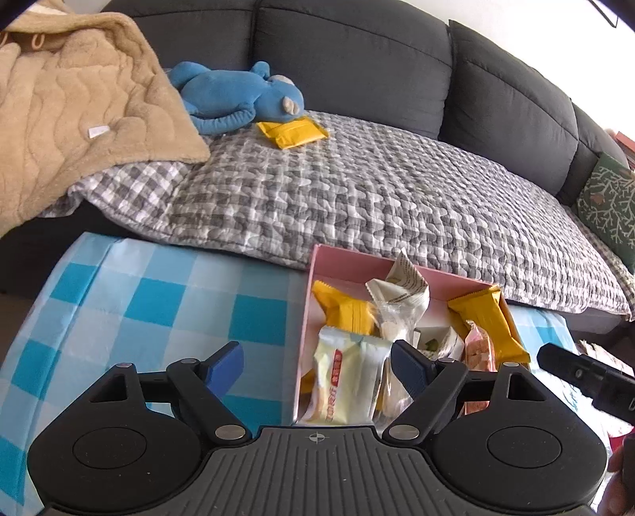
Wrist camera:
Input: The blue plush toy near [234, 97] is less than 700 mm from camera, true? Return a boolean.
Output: true
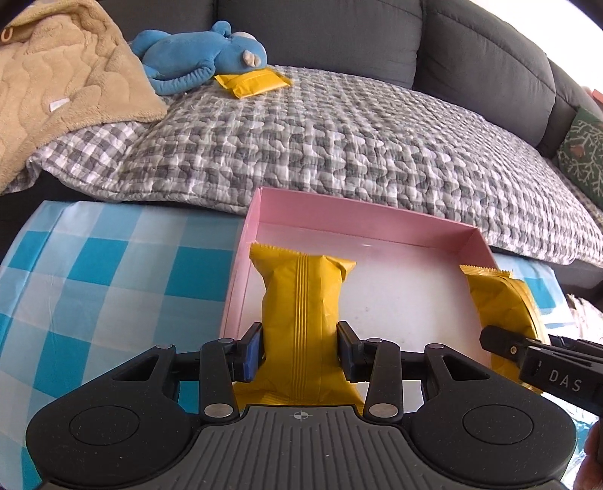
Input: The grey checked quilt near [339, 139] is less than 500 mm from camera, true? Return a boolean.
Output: true
